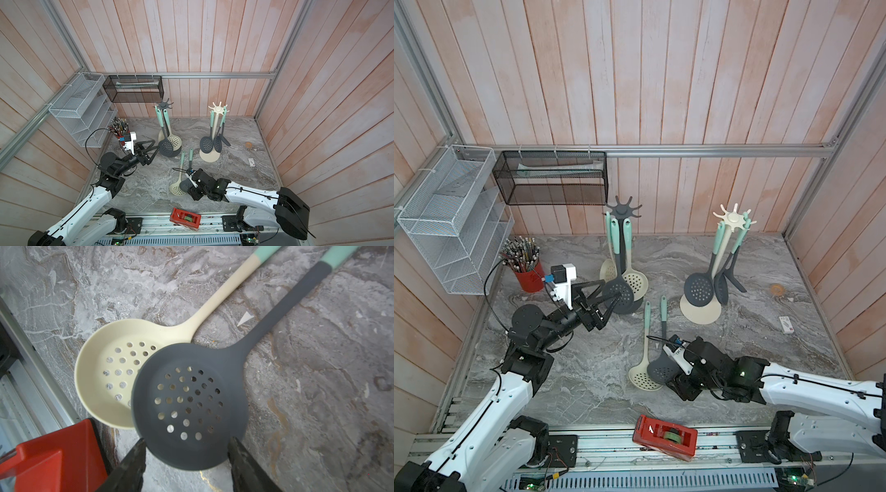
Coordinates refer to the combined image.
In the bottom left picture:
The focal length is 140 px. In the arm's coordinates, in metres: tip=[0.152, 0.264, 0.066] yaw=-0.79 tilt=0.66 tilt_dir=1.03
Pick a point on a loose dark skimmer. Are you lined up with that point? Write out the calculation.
Loose dark skimmer: pixel (190, 403)
Going straight down, the gripper lands at: (194, 437)
Gap right in the picture ≈ -0.004 m
Gap up in the picture ≈ 0.024 m
Picture right, in the arm's axes = (cos(yaw), sin(yaw)) = (cos(-0.79), sin(-0.79)) = (0.704, -0.710)
Picture up, in the arm's axes = (-sin(yaw), cos(yaw)) = (0.710, 0.704)
Move = gap right × picture right + gap up × picture up = -0.004 × (0.704, -0.710) + 0.024 × (0.710, 0.704) = (0.014, 0.020) m
Goal = tip + move = (0.152, 0.264) + (0.014, 0.020) = (0.166, 0.284) m
Length of the move = √(0.014² + 0.020²) = 0.024 m
Lined up (within 0.02 m)? 0.024 ≥ 0.02, so no
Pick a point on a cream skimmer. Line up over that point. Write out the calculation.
Cream skimmer: pixel (106, 373)
Going straight down, the gripper lands at: (194, 437)
Gap right in the picture ≈ -0.088 m
Gap up in the picture ≈ 0.051 m
Picture right, in the arm's axes = (cos(yaw), sin(yaw)) = (cos(-0.79), sin(-0.79)) = (0.704, -0.710)
Picture up, in the arm's axes = (-sin(yaw), cos(yaw)) = (0.710, 0.704)
Move = gap right × picture right + gap up × picture up = -0.088 × (0.704, -0.710) + 0.051 × (0.710, 0.704) = (-0.026, 0.098) m
Goal = tip + move = (0.152, 0.264) + (-0.026, 0.098) = (0.126, 0.362) m
Length of the move = √((-0.026)² + 0.098²) = 0.101 m
Lined up before the move (within 0.02 m)? 0.101 ≥ 0.02, so no
